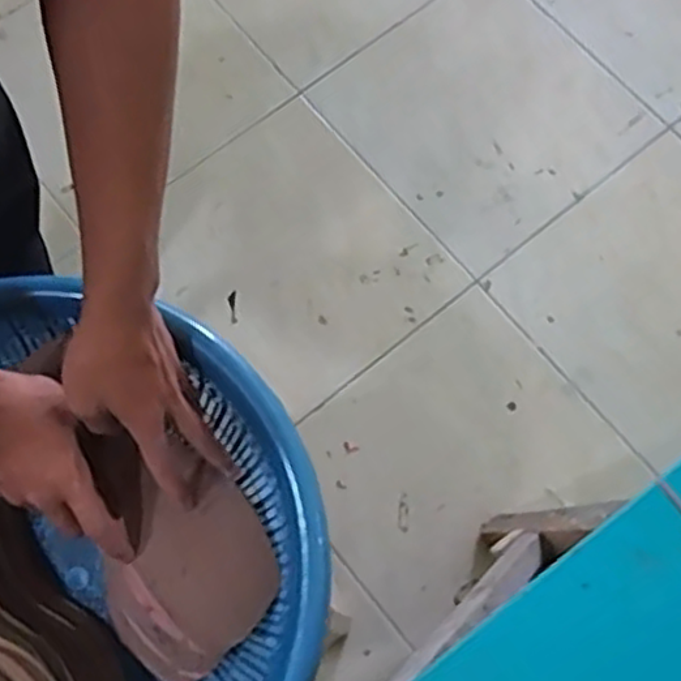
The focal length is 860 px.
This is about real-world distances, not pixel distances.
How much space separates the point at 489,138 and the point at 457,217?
0.15 m

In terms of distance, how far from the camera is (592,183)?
1353 mm

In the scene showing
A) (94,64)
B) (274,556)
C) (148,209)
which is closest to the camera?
(94,64)

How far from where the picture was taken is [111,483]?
0.60m

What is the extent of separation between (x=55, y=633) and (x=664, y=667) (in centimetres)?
43.2

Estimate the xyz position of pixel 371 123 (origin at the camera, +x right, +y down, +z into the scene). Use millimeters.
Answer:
(45, -337, 1341)

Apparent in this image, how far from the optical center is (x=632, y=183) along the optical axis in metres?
1.37

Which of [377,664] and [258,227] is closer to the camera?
[377,664]

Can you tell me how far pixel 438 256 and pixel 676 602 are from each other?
30.88 inches

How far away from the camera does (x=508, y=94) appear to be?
1395 millimetres

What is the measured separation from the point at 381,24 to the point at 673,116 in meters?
0.48

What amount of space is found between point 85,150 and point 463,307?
0.86 m

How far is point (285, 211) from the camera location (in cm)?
129.1

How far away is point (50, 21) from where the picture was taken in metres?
0.44

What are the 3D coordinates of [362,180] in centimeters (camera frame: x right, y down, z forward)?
(3.0, -24.4, 131.8)

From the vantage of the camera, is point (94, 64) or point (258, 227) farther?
point (258, 227)

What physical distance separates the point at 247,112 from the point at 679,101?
2.236ft

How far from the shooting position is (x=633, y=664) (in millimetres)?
541

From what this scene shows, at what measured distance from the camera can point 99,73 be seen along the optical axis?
17.09 inches

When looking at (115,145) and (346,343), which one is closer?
(115,145)

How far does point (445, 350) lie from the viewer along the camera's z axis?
49.33 inches

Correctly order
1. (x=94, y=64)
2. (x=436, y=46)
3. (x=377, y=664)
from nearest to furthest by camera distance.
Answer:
(x=94, y=64), (x=377, y=664), (x=436, y=46)

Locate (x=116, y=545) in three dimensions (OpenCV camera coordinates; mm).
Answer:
(-154, 141, 584)
